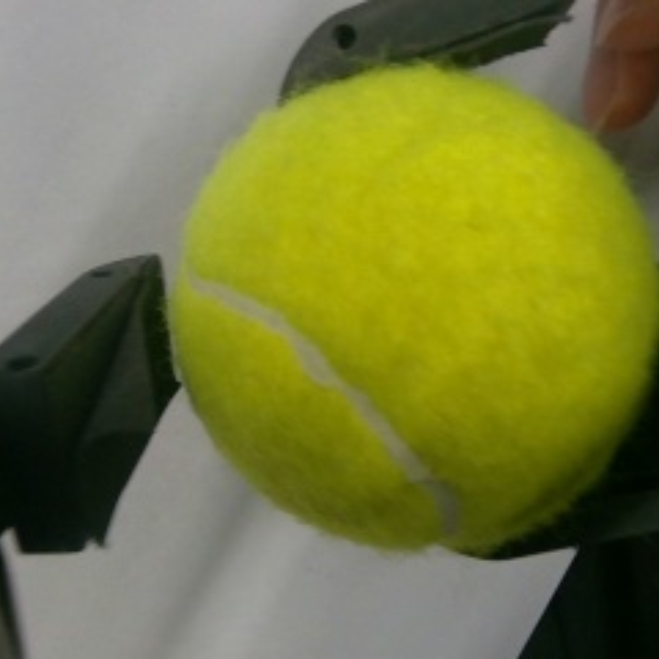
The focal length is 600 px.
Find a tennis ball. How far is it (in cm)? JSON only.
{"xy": [415, 314], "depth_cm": 6.8}
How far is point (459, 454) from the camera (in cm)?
7.2
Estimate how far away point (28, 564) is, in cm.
16.3
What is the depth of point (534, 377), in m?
0.07
